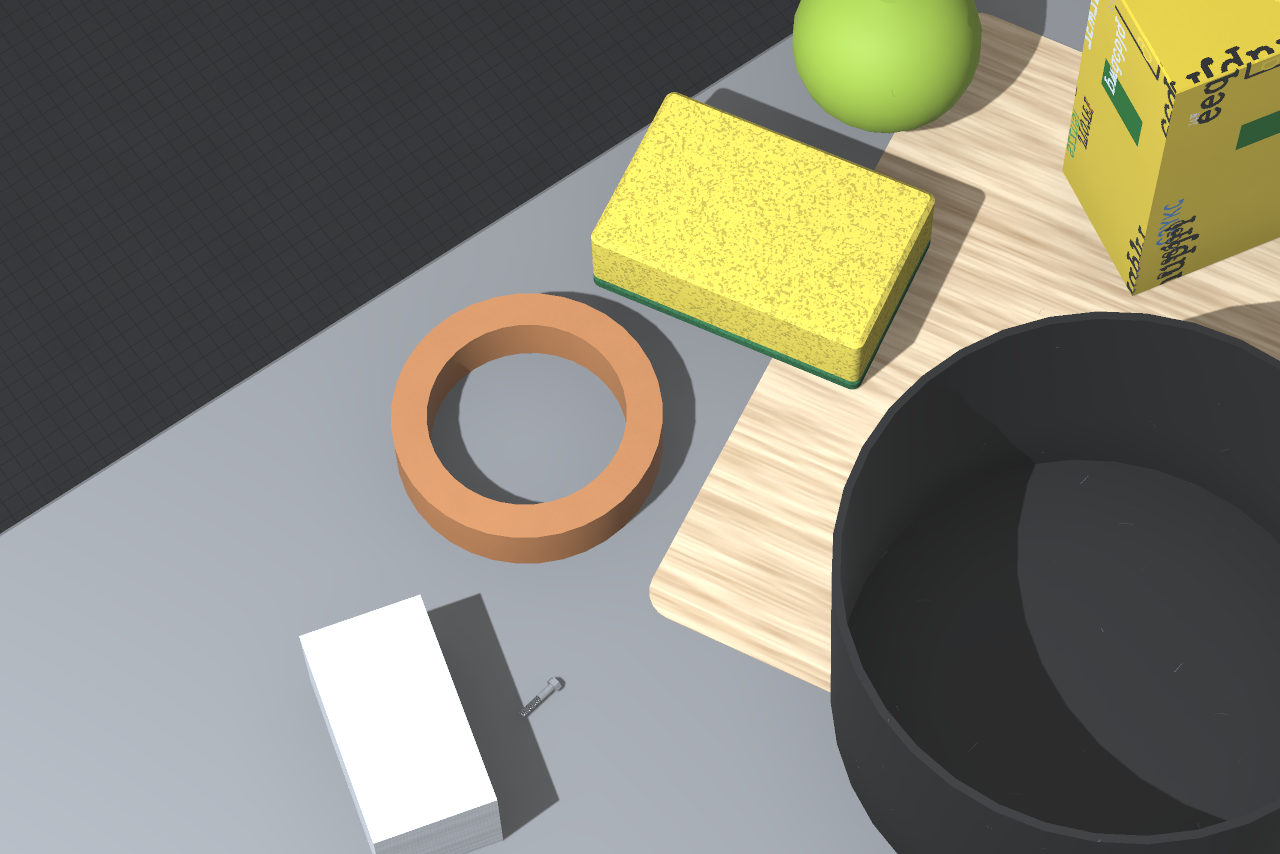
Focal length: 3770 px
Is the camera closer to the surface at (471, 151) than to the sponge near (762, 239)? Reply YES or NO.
NO
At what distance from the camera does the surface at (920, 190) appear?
1.45 metres
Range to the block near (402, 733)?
1.35 metres
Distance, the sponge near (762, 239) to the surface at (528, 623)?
0.17 metres
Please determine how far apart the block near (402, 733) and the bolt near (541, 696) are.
0.07 metres
